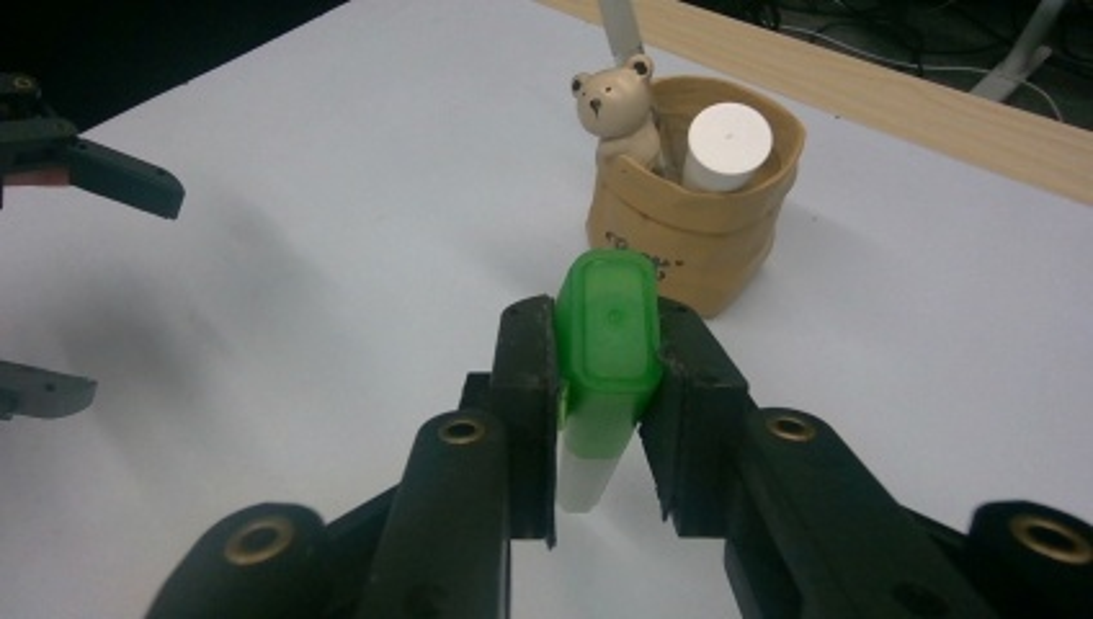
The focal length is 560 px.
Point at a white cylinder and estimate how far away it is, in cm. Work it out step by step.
Location: (730, 137)
Edge pixels: (724, 190), (733, 103)
Size in the image = sqrt((733 - 724)**2 + (190 - 103)**2) = 87 px
Physical size ~ 2.9 cm
Depth = focal length * physical size / size in the image = 560 * 2.9 / 87 = 18.7 cm
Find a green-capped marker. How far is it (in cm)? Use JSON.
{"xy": [604, 310], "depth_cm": 9.0}
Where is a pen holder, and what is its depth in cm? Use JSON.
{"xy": [705, 233], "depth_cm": 21.0}
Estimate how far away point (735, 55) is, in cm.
41.9
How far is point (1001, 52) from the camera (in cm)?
140.7
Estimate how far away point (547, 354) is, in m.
0.085
